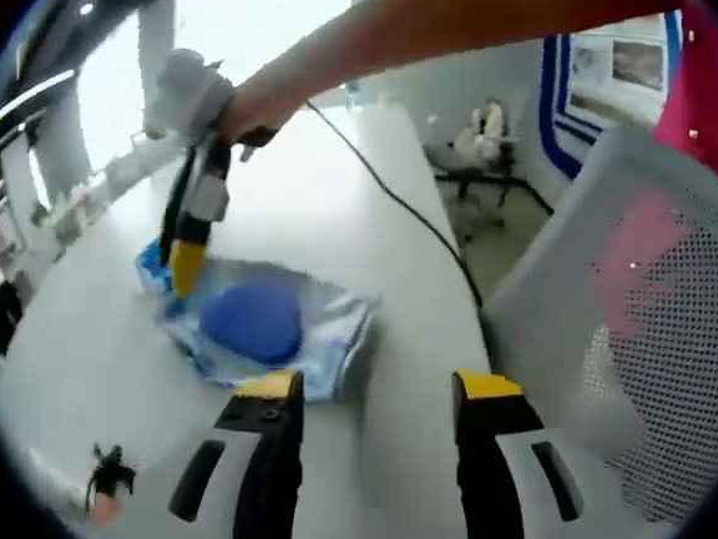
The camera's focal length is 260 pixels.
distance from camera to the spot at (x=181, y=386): 17.6 centimetres
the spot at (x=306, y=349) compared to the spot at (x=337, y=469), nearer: The spot at (x=337, y=469)
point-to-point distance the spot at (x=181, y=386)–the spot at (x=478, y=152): 150.5 centimetres
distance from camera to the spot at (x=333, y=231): 32.4 centimetres
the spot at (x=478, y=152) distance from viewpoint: 122.7 centimetres
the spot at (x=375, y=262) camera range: 27.0 centimetres
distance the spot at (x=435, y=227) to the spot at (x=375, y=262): 9.4 centimetres
